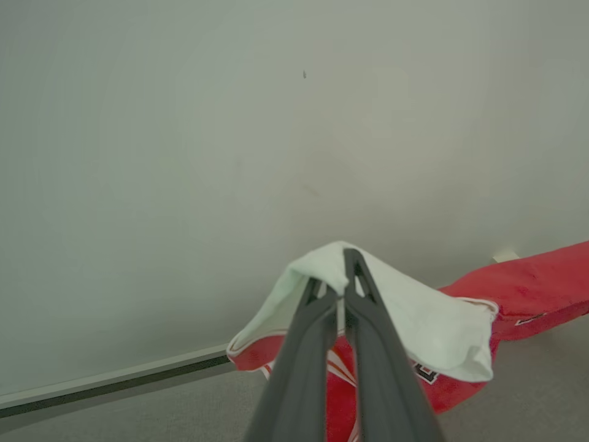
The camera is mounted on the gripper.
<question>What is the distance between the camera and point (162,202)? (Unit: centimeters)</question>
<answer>I'd say 39.6 cm.</answer>
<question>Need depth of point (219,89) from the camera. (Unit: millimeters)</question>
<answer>Around 328 mm.</answer>
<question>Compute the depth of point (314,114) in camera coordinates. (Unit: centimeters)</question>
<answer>About 36.9 cm.</answer>
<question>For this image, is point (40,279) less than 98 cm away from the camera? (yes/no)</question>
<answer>Yes</answer>
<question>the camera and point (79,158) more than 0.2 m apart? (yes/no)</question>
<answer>Yes</answer>
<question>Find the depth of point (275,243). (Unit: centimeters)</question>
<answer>Its depth is about 48.8 cm.</answer>
